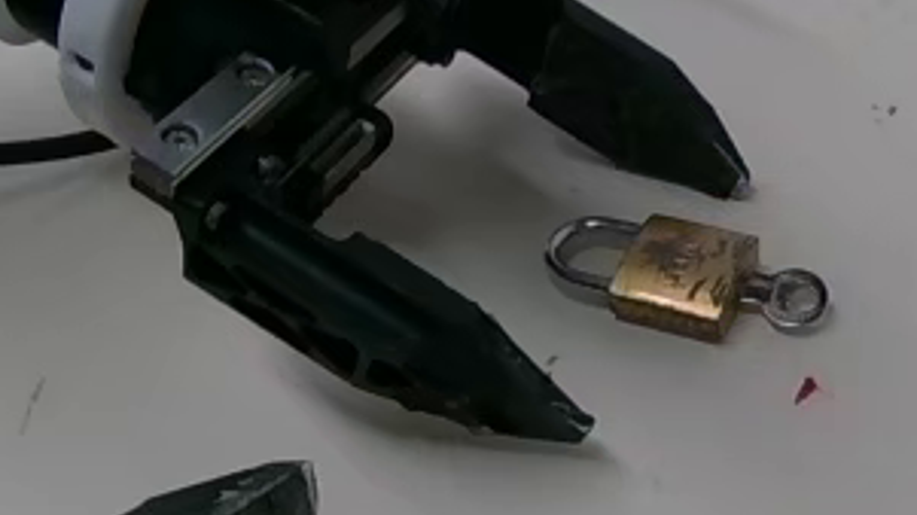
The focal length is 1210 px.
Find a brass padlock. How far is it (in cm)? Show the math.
Location: (680, 281)
Edges: (548, 246), (827, 311)
Size in the image = √((827 - 548)² + (311 - 246)²) = 286 px
Physical size ≈ 5.8 cm
Distance from the camera = focal length · physical size / size in the image = 1210 · 5.8 / 286 = 24.5 cm
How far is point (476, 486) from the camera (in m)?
0.213
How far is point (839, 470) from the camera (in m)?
0.207
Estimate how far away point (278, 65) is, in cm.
21.0
